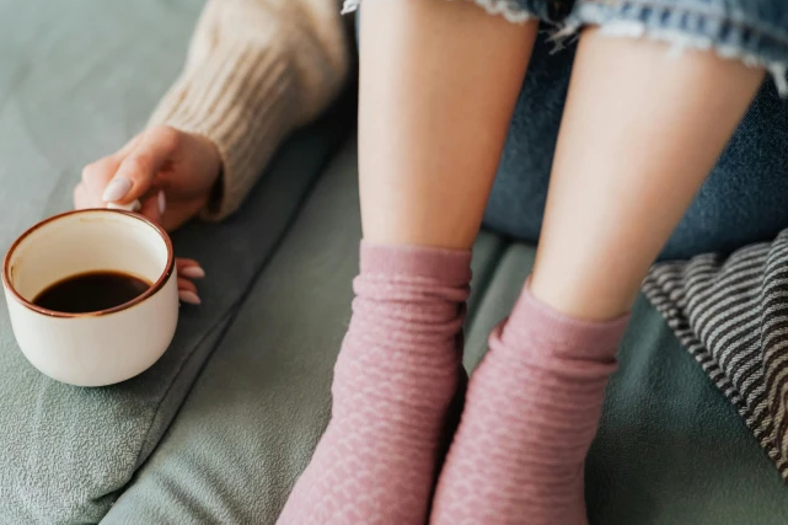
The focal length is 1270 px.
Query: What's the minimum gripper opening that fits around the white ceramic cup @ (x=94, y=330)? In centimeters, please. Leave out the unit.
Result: 9.6
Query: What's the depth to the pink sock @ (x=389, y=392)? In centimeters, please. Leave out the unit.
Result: 68.8
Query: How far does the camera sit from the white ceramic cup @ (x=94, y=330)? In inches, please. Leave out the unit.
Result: 27.0
